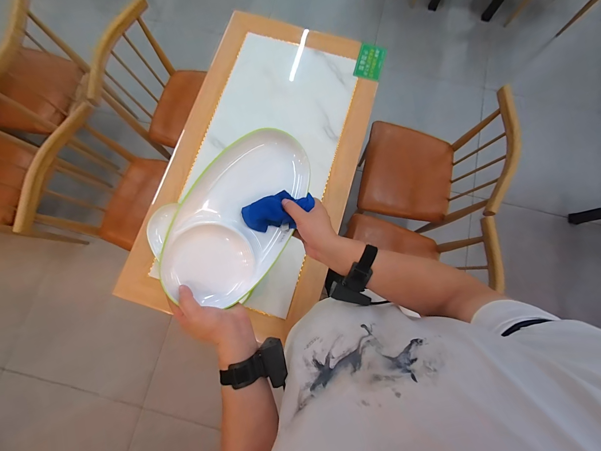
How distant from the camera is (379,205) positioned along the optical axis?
1182 millimetres

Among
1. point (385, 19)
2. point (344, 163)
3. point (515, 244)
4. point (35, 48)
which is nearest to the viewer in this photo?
point (344, 163)

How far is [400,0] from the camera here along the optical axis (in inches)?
71.52

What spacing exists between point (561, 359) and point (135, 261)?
0.94m

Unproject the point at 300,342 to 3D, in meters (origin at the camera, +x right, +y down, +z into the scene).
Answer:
(0.000, 0.204, 0.445)

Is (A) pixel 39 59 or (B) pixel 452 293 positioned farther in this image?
(A) pixel 39 59

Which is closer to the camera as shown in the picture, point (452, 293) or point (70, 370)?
point (452, 293)

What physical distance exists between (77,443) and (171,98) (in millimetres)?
1727

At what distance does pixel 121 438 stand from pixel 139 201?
4.002 ft

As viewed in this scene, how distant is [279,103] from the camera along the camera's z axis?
34.30 inches

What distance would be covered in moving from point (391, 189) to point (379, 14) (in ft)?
5.21

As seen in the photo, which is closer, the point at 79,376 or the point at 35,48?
the point at 35,48

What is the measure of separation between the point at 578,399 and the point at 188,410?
1.72 metres

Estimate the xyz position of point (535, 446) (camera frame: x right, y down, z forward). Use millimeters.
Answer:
(154, 145, 167)

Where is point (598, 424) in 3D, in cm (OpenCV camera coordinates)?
(19.2, 12.8, 16.4)

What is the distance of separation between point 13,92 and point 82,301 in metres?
1.07

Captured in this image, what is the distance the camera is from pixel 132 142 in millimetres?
1661

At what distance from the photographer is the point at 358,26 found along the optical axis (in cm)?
198.3

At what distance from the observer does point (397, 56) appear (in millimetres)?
1796

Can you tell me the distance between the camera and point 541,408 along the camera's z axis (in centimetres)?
18.1

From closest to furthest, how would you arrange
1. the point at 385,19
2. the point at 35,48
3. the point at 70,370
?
the point at 35,48 < the point at 70,370 < the point at 385,19

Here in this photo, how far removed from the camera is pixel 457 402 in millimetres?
205

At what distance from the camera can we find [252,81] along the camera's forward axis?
0.88 m
